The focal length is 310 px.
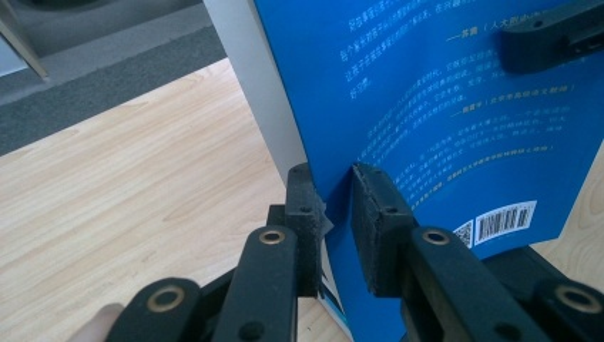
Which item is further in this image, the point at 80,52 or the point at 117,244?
the point at 80,52

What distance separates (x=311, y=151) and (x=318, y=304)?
0.750 feet

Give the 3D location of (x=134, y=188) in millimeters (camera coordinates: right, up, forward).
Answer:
(-184, -19, 337)

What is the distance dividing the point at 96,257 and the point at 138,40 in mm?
1384

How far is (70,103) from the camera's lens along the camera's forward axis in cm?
116.5

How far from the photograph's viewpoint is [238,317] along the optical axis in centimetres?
5.1

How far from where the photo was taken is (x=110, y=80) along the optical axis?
4.062 ft

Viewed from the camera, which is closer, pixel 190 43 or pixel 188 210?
pixel 188 210

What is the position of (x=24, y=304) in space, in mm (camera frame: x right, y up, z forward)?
(-246, -118, 272)

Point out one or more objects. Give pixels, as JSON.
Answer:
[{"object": "book", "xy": [443, 120]}]

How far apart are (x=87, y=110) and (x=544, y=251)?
1.382 metres

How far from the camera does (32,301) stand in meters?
0.274

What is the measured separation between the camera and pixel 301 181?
0.099 m

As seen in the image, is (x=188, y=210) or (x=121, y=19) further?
(x=121, y=19)

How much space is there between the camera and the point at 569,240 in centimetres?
32.8

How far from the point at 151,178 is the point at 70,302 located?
0.135m

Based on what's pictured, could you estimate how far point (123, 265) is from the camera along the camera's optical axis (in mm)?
293

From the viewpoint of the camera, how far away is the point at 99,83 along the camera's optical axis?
122.5cm
